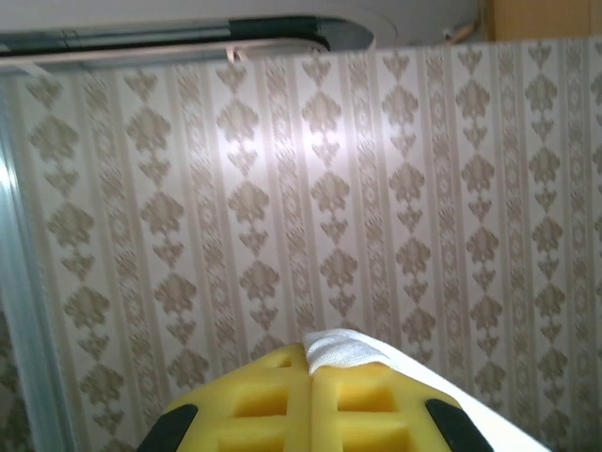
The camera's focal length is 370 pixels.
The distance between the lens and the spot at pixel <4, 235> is 528 millimetres.
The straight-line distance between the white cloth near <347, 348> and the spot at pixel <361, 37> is 2987 millimetres.
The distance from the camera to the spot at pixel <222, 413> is 62 millimetres.
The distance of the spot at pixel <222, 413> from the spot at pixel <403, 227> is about 633 millimetres.
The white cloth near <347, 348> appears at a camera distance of 82 millimetres.
